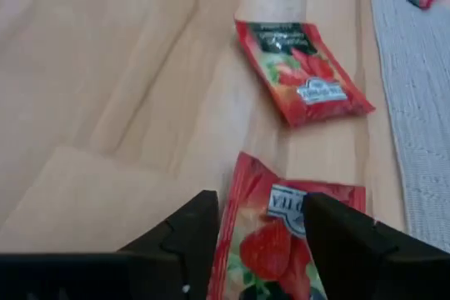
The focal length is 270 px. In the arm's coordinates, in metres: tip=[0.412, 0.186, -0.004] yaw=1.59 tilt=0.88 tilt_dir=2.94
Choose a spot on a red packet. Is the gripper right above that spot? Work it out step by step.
Red packet: at (278, 242)
Spot straight below the gripper: (258, 198)
Gap right in the picture ≈ 0.008 m
Gap up in the picture ≈ -0.017 m
Picture right, in the arm's axes = (cos(yaw), sin(yaw)) = (cos(1.59), sin(1.59)) = (-0.019, 1.000)
Picture up, in the arm's axes = (-sin(yaw), cos(yaw)) = (-1.000, -0.019)
Move = gap right × picture right + gap up × picture up = 0.008 × (-0.019, 1.000) + (-0.017) × (-1.000, -0.019) = (0.017, 0.008) m
Target = tip + move = (0.412, 0.186) + (0.017, 0.008) = (0.429, 0.194) m
Length of the move = √(0.017² + 0.008²) = 0.019 m
Lined up (within 0.02 m)? 0.019 < 0.02, so yes
